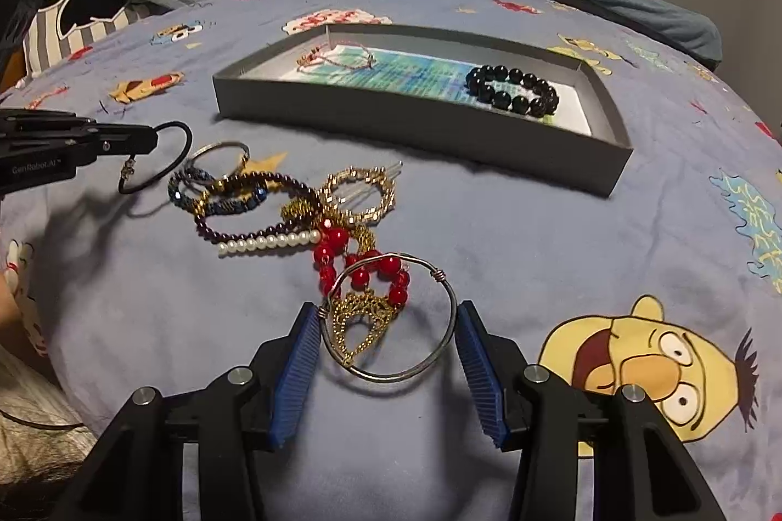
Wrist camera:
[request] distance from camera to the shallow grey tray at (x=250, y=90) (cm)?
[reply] 21cm
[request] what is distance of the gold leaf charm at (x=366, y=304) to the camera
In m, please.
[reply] 0.14m
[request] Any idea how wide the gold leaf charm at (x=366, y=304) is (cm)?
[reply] 3cm
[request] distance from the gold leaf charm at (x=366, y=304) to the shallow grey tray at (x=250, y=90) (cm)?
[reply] 17cm
